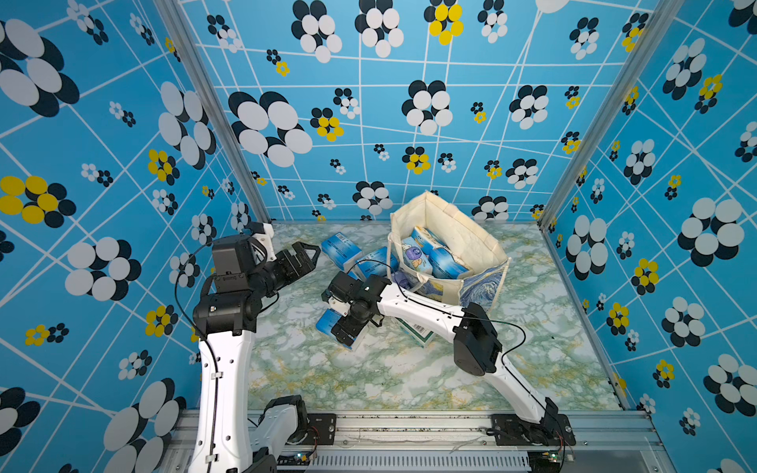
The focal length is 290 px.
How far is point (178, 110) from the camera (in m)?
0.758
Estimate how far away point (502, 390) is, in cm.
61.3
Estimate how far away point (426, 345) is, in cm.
87.4
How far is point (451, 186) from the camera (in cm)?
113.6
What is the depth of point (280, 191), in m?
1.157
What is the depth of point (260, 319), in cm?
96.1
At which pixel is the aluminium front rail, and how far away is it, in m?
(361, 431), 0.764 m
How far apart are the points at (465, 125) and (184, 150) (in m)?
0.833
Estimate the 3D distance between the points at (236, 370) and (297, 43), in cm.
80.6
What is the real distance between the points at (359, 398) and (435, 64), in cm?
95.9
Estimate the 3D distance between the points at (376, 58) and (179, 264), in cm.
77.6
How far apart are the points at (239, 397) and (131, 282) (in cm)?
43.0
